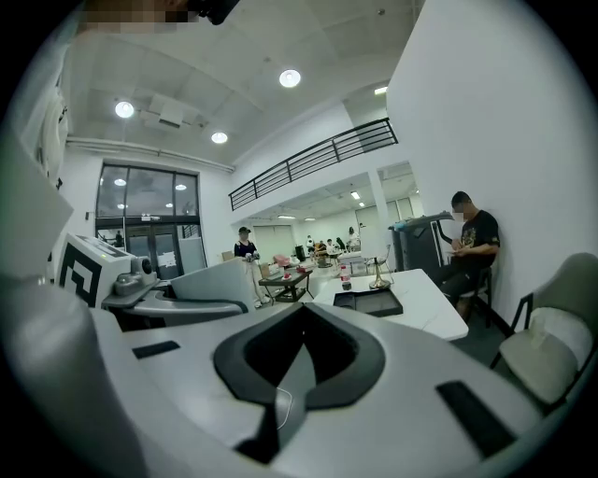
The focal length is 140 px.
[request] What's the difference between how far the spot at pixel (x=329, y=209) is and how far the spot at pixel (x=399, y=274) is from the camera?
[reply] About 17 ft further away.
[request] Give me the depth of the spot at pixel (x=280, y=148).
[reply] Approximately 14 ft.
[request] Give the depth of the spot at pixel (x=182, y=148) relative to the camera.
[reply] I'd estimate 12 ft.
[request] How far does the camera sit from the spot at pixel (x=212, y=223)?
[reply] 16 ft or so.
[request] What distance is the spot at pixel (x=314, y=209) from the camera at?
[reply] About 18 ft from the camera.
